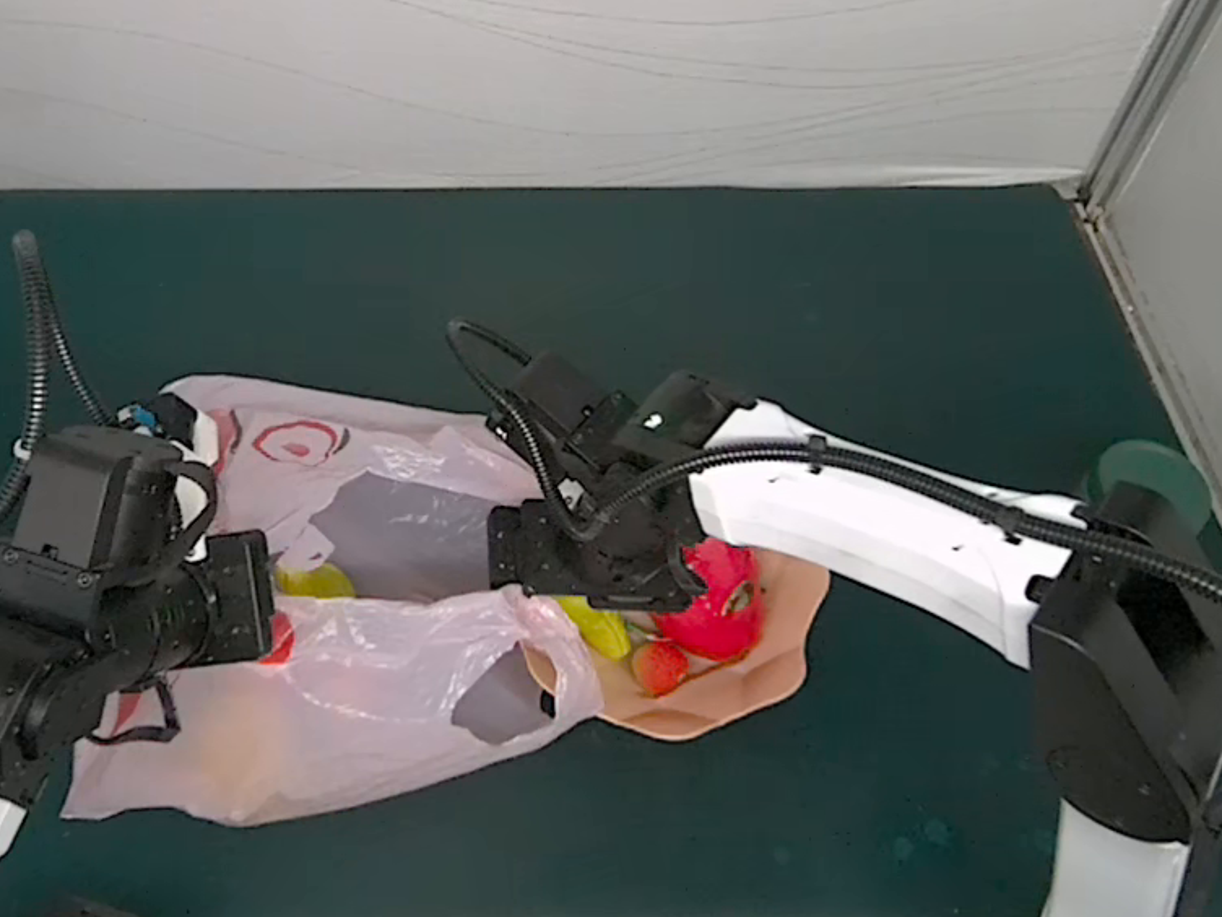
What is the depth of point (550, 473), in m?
0.691
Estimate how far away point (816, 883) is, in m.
0.822
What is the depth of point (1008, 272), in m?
1.208
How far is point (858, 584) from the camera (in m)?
0.567
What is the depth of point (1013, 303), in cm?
117.1
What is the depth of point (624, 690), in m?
0.881
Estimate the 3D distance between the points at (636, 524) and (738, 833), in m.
0.336
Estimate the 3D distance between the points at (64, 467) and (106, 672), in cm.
9.0
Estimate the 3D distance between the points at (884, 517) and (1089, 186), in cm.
88.3
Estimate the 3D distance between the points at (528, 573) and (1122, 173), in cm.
84.6
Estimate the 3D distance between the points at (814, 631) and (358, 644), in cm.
36.0
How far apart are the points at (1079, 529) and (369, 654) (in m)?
0.409
